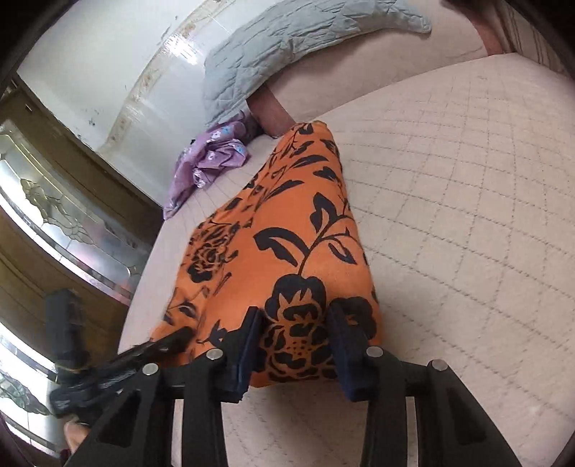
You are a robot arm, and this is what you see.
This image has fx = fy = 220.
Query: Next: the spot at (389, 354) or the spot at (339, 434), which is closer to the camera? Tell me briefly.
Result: Should be the spot at (389, 354).
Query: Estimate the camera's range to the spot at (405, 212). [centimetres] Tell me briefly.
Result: The camera is 17.2 cm from the spot at (405, 212).
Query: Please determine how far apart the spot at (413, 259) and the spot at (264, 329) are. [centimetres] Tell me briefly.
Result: Around 11.6 cm.
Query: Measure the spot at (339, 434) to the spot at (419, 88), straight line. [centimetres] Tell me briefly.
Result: Around 49.3 cm.
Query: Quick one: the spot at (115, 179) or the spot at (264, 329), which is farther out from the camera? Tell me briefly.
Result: My answer is the spot at (115, 179).
